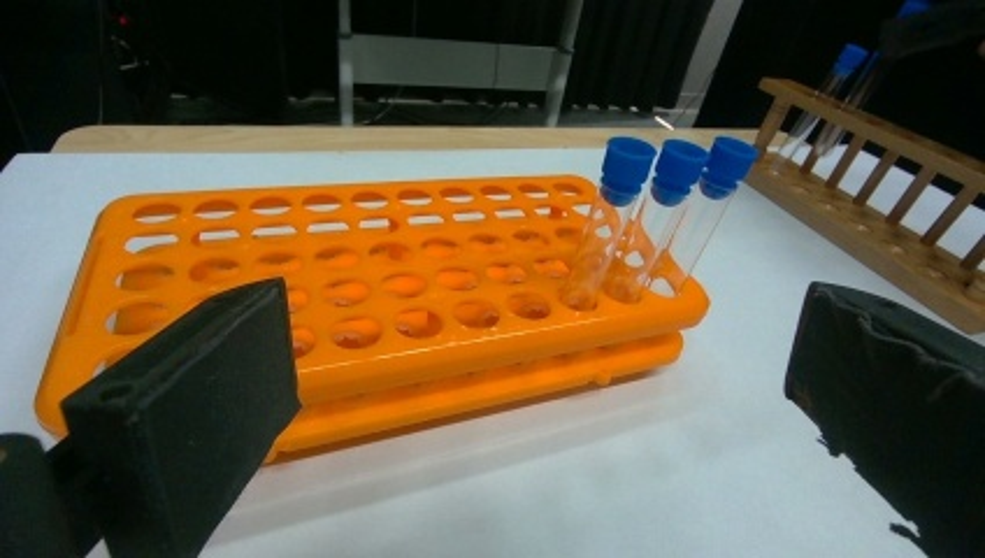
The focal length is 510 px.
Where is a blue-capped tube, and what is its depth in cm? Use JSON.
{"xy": [630, 154], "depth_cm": 16.2}
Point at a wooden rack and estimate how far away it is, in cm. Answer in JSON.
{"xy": [942, 277], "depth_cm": 34.8}
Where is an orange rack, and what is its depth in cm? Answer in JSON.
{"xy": [421, 263], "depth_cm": 21.1}
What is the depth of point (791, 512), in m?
0.20
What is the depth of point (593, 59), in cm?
232.0
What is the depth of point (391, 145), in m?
0.46
